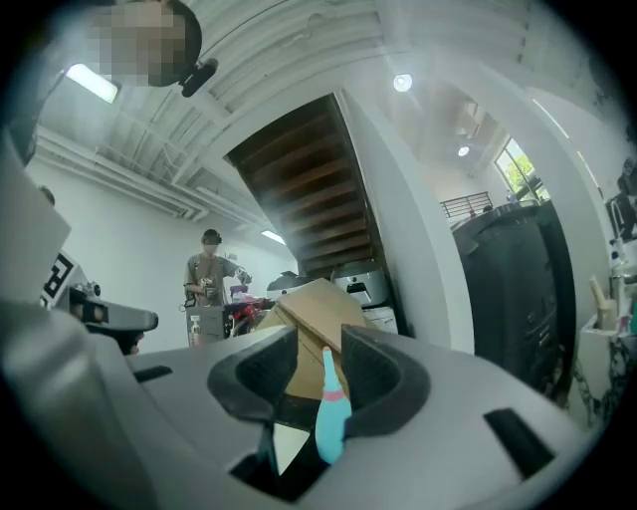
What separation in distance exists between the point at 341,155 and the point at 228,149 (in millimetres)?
1196

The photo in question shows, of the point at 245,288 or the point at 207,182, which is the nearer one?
the point at 245,288

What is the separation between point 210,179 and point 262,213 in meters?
1.021

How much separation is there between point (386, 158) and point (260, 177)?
1418 millimetres

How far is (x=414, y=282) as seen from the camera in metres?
0.804

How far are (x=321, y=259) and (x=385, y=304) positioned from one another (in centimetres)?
141.6

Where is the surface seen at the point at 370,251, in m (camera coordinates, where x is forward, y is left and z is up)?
(2.189, -0.771, 0.016)

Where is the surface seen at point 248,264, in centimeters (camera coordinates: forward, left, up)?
(295.3, 147.9, -24.8)

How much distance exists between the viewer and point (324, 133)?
130.5 cm

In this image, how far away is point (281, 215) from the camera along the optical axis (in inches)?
75.54

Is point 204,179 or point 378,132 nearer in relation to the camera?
point 378,132

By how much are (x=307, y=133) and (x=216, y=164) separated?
1.040 m

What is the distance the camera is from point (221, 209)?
2034 mm

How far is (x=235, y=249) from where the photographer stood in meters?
2.732

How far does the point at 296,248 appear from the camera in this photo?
7.590 ft

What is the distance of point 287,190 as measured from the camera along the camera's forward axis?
1.671 m

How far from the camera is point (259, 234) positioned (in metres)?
3.385

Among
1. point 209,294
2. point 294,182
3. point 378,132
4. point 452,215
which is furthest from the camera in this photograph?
point 452,215

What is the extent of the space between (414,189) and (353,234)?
156.3cm

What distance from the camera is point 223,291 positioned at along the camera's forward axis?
1.411 metres

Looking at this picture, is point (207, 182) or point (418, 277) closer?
point (418, 277)

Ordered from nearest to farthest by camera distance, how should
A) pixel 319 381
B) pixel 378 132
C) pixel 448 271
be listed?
pixel 319 381 < pixel 448 271 < pixel 378 132

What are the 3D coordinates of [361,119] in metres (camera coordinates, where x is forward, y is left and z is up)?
(0.836, -0.300, 0.945)
